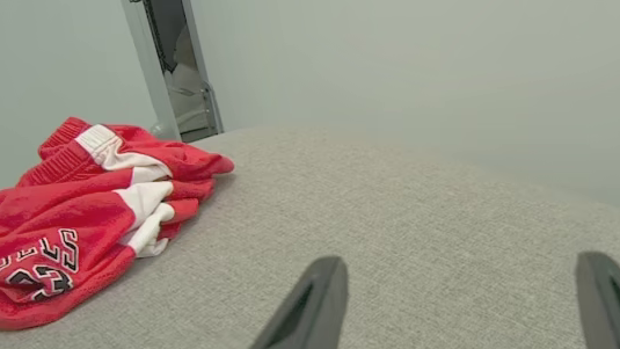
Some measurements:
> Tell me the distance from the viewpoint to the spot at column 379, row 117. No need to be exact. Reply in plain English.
Maybe 93 cm.
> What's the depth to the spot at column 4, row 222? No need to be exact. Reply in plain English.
Around 39 cm.
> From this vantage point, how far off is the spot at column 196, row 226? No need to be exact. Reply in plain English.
40 cm from the camera.
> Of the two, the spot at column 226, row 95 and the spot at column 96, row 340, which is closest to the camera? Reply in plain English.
The spot at column 96, row 340 is in front.
